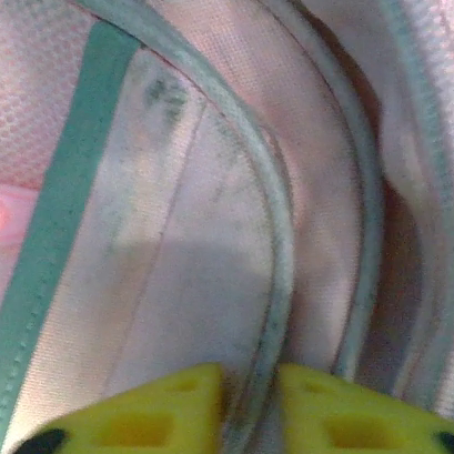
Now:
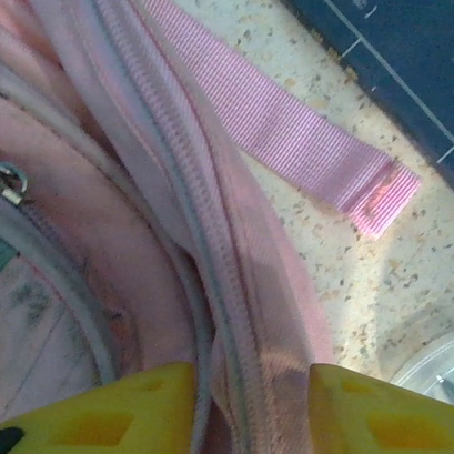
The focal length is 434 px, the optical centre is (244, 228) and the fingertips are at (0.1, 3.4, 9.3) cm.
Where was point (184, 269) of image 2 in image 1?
[326, 57]
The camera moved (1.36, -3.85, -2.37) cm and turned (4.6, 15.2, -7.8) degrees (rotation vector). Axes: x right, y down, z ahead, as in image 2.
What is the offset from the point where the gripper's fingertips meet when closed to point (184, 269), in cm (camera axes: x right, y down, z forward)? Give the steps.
In image 1: (326, 57)
Lens distortion: small
With the camera's turn undone = (326, 57) rotated by (-4.6, -15.2, 7.8) degrees = (229, 104)
Parallax in y = 104 − 269 = -165 px
Pixels from centre = 104 − 228 = -124 px
Depth = (focal length × move down − pixels from centre × move ahead) / parallax = (434 × (-3.85) − (-124) × (-2.37)) / (-165) = (-1670.9 − 293.88) / (-165) = -1964.78 / (-165) = 11.9 cm
Right of the camera = (x − centre x) × depth / focal length = (184 − 244) × 11.9 / 434 = -1.6 cm
Down from the camera = (y − centre y) × depth / focal length = (269 − 228) × 11.9 / 434 = 1.1 cm
Offset = (right, down, depth) − fingertips = (-1.6, 1.1, 11.9) − (0.1, 3.4, 9.3) = (-1.7, -2.3, 2.6) cm
Would closing now pinch that exact spot? no
